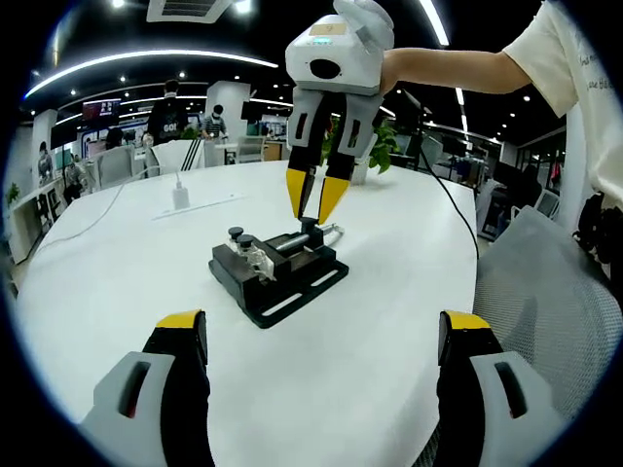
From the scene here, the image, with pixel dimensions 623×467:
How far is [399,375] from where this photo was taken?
0.452ft

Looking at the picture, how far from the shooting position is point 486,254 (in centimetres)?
32.3

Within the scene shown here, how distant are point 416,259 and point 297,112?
0.293 meters

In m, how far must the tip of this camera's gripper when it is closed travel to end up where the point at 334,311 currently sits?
0.103

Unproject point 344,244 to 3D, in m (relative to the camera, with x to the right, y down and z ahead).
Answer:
(0.044, 0.032, 0.355)

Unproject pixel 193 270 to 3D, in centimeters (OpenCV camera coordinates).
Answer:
(-17.2, 6.1, 24.0)

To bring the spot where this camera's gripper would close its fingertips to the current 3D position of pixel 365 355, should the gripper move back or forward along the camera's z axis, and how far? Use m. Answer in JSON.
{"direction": "forward", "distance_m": 0.045}

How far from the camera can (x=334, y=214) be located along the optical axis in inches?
18.95

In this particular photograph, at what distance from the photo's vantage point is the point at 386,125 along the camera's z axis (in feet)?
2.386

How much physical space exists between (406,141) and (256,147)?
2.320 m

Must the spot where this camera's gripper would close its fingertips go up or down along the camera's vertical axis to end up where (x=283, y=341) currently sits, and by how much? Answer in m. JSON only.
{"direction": "down", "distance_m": 0.049}

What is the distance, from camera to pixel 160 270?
0.731 ft

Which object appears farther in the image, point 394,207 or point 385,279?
point 394,207

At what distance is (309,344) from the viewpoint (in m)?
0.169

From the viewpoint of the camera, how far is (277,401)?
0.112 meters

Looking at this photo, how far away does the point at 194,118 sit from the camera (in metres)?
4.022

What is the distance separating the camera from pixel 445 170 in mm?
3895

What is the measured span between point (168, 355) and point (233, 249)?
0.174m

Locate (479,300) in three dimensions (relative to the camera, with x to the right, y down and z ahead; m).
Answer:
(0.263, 0.121, 0.245)

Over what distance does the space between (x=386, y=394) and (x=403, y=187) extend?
928 mm

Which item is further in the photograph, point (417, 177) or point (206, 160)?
point (417, 177)

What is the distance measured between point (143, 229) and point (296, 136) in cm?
38.5

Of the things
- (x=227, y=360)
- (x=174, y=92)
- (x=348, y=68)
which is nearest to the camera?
(x=348, y=68)

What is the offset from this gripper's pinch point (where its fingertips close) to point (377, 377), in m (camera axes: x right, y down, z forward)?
(0.047, 0.072, 0.022)

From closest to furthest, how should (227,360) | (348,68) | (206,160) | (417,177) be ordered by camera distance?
1. (348,68)
2. (227,360)
3. (206,160)
4. (417,177)

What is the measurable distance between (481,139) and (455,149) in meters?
1.338

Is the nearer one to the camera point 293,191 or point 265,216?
point 293,191
